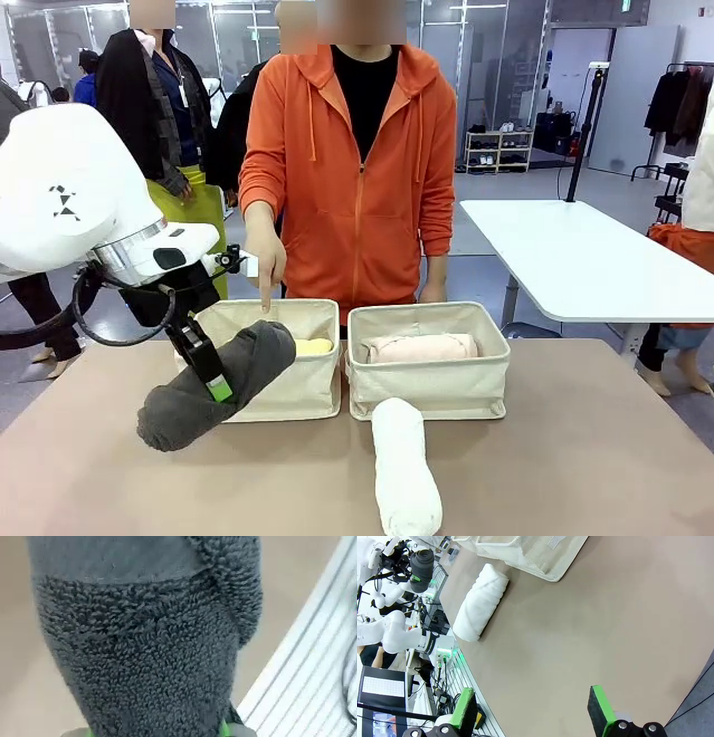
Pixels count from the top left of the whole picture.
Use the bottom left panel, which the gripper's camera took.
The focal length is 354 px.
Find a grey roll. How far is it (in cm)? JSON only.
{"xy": [143, 633], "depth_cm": 8.7}
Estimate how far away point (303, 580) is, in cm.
36.9
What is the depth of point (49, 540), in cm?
8.1
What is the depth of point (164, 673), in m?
0.092
